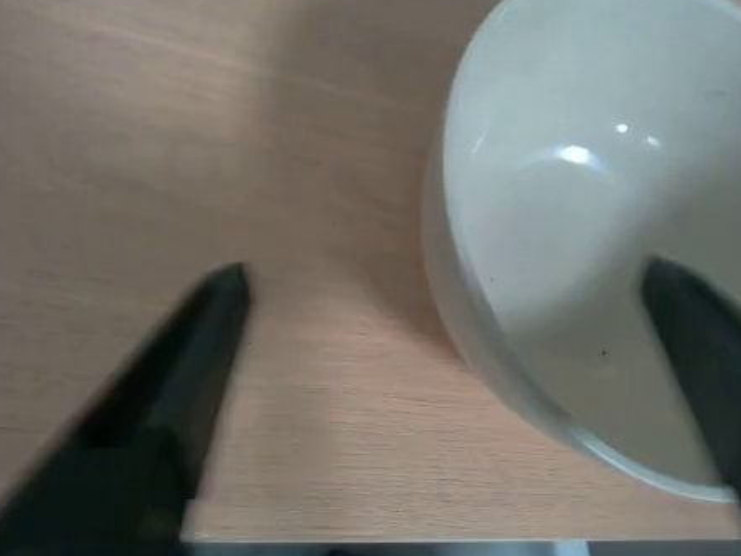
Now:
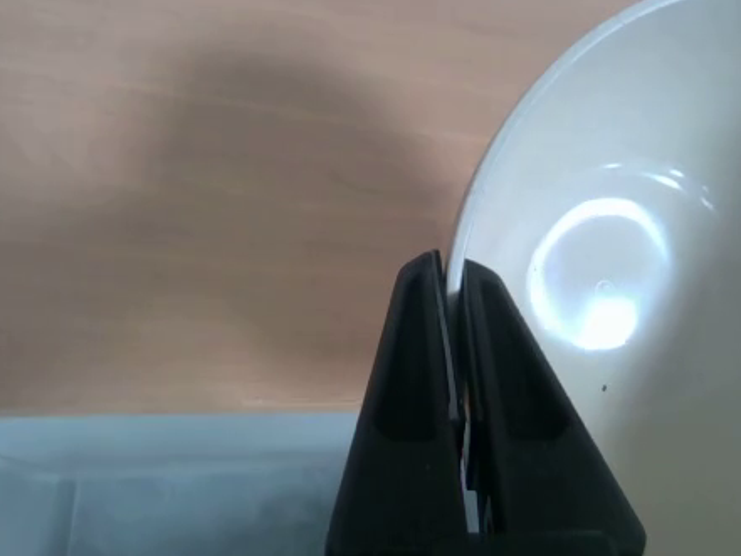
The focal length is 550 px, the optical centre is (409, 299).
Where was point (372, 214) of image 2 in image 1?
[394, 271]
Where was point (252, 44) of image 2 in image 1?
out of view
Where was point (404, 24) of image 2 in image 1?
out of view
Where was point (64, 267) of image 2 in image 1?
out of view
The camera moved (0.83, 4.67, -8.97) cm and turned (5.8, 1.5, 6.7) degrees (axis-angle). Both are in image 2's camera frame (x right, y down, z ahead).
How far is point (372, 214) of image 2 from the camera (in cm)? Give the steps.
In image 1: (394, 271)
Lens distortion: small
With the camera's turn undone = (394, 271) rotated by (-5.8, -1.5, -6.7) degrees = (380, 329)
Shift in y = 329 − 214 = 115 px
Pixels from centre = 329 − 299 = 30 px
Depth = (focal length × move down − pixels from centre × move ahead) ÷ shift = (550 × 4.67 − 30 × (-8.97)) ÷ 115 = (2568.5 − (-269.1)) ÷ 115 = 2837.6 ÷ 115 = 24.7 cm
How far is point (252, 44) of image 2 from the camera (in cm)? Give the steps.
In image 1: out of view, so can't triangulate
Depth ≈ 25.9 cm
